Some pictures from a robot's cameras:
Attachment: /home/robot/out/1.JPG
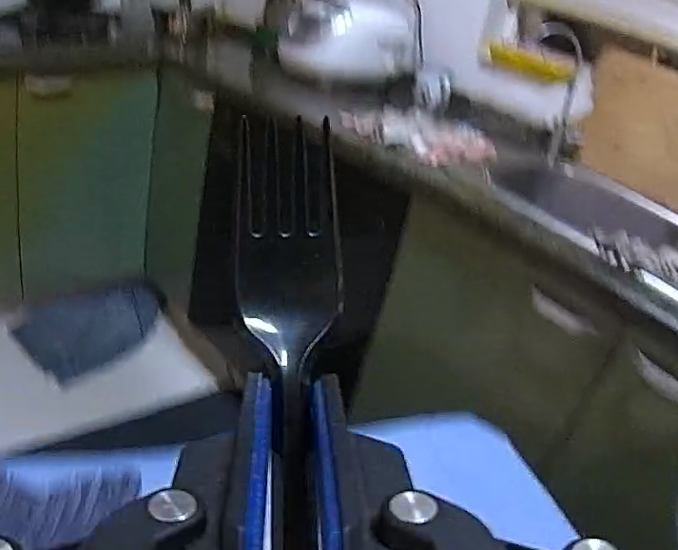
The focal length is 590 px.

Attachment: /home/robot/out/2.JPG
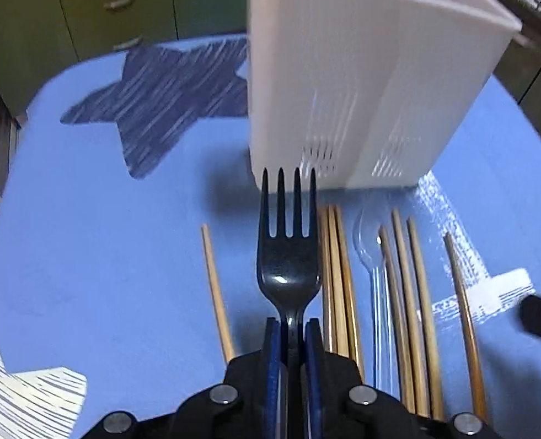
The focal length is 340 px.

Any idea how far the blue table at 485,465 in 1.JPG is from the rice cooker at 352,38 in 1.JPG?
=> 1.10 metres
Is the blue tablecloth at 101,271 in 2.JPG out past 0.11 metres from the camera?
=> Yes
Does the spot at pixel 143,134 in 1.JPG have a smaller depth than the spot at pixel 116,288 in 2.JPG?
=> No
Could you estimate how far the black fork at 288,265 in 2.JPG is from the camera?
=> 0.12 metres
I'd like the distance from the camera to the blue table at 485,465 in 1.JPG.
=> 0.50 metres
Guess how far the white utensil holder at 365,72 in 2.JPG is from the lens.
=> 0.15 metres
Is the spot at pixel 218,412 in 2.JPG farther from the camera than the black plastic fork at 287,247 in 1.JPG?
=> No
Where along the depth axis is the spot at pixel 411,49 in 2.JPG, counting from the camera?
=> 0.14 metres
